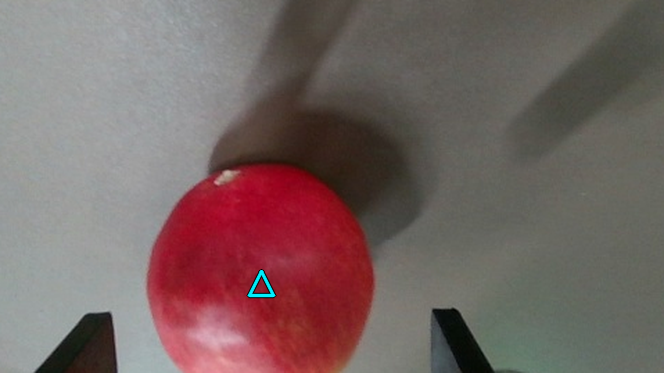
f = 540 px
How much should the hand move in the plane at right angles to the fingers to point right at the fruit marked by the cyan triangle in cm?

left by 0.3 centimetres, up by 1.8 centimetres

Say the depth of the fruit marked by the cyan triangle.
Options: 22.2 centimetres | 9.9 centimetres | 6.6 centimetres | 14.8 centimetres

14.8 centimetres

